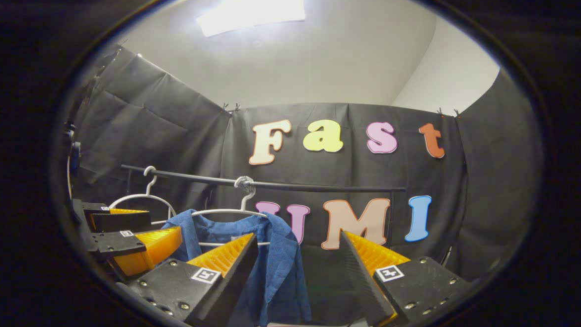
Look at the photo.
Q: Give the 3D distance separating the point at (428, 118) and the blue shirt at (277, 264).
A: 1.280 m.
Q: Between the blue shirt at (277, 264) and the point at (329, 207), which is at greater depth?
A: The point at (329, 207).
Q: What is the distance between the camera and the point at (198, 192)?
A: 0.841 m.
Q: I need the actual distance from the point at (205, 153) to the point at (272, 271), not the on-screen one.
A: 0.895 m.
Q: From where this photo was taken, how far away is the point at (272, 271)?
A: 0.299 m.
